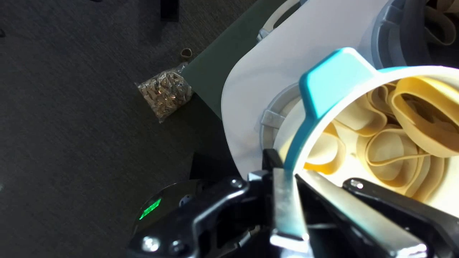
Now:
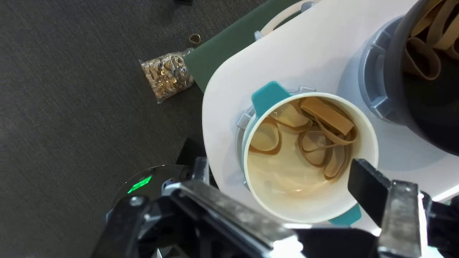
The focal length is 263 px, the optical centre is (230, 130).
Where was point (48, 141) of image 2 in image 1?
[56, 179]
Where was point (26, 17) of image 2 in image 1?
[17, 60]
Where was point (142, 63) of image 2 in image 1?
[138, 86]
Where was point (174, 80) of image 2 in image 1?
[173, 97]
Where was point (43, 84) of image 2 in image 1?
[43, 123]
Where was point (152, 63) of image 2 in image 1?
[148, 84]
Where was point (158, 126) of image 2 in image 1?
[164, 145]
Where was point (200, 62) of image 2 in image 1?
[199, 74]
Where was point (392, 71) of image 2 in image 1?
[413, 41]
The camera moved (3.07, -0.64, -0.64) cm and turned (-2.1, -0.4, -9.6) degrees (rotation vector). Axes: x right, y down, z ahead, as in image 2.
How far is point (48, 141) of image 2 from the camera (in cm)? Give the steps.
Match in image 1: (56, 179)
Lens distortion: small
Without the rotation = (56, 179) rotated by (2.1, 0.4, 9.6) degrees = (54, 140)
Shift in x = 54 - 48 = 6 px, too small to triangulate
Depth by eye ≈ 117.0 cm
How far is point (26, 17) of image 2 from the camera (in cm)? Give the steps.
Match in image 1: (17, 60)
Lens distortion: small
Without the rotation = (17, 60) rotated by (2.1, 0.4, 9.6) degrees = (33, 15)
Shift in x = 33 - 26 = 7 px, too small to triangulate
Depth by eye ≈ 104.9 cm
